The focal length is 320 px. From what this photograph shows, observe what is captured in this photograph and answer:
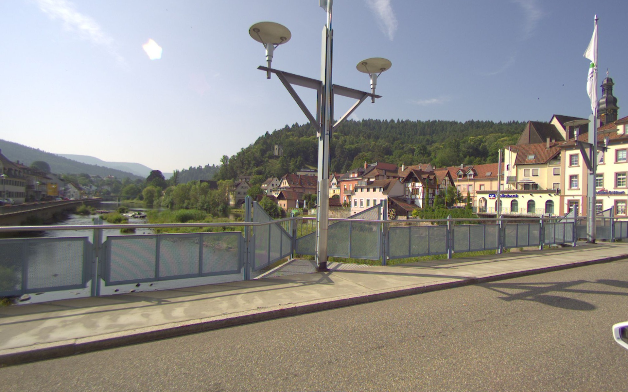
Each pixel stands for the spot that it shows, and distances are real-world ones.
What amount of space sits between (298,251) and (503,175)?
74.9 metres

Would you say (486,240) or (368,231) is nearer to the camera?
(368,231)

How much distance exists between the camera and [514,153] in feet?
218

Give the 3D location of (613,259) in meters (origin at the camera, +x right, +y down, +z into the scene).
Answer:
(8.07, 1.60, 8.73)

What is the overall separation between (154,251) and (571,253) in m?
10.5

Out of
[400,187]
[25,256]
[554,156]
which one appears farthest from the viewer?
[400,187]

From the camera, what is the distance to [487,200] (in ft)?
187

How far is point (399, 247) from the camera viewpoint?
769 cm

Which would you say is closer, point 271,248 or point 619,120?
point 271,248

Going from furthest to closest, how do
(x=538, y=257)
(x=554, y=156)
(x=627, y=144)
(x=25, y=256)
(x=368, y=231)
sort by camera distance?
1. (x=554, y=156)
2. (x=627, y=144)
3. (x=538, y=257)
4. (x=368, y=231)
5. (x=25, y=256)

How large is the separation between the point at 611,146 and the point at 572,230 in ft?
135

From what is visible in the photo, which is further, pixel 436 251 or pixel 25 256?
pixel 436 251

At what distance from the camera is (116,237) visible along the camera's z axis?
484 cm

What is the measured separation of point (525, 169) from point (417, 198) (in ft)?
72.7

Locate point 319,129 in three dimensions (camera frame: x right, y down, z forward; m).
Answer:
(0.06, -1.36, 6.62)

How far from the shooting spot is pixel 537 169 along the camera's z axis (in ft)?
204

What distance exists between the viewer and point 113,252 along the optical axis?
4.82 m

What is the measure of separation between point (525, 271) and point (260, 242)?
576cm

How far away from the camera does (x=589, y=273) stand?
277 inches

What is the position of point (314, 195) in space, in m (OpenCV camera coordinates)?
(-0.03, -0.07, 6.73)

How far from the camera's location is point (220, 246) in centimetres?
561

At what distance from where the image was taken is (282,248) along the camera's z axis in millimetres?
7447

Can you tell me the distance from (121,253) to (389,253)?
5.30 meters
